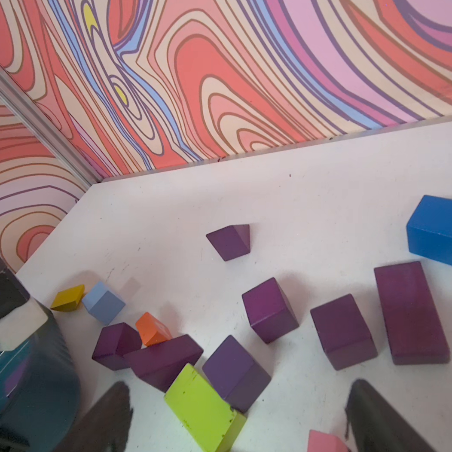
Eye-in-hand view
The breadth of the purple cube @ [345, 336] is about 2.9 centimetres.
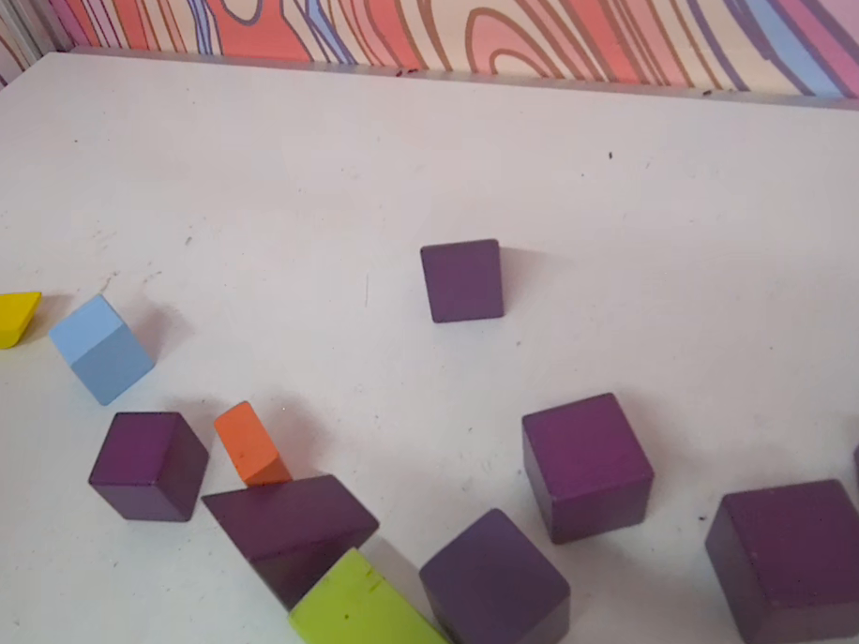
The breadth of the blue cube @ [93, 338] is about 4.1 centimetres.
